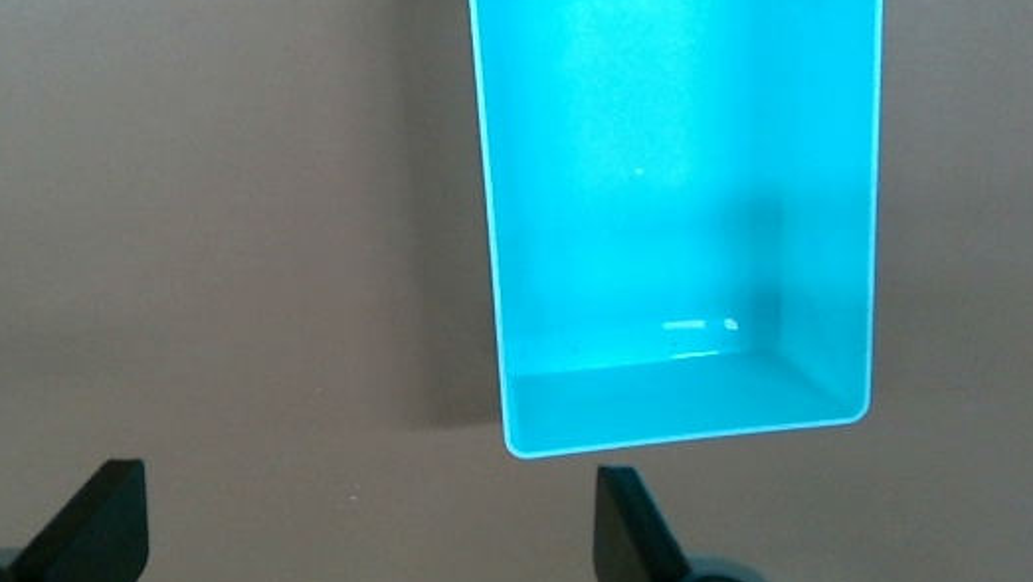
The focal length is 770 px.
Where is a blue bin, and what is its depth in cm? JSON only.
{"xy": [681, 78], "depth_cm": 55.1}
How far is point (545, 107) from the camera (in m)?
0.55
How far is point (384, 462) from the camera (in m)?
0.60
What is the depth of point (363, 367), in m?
0.59
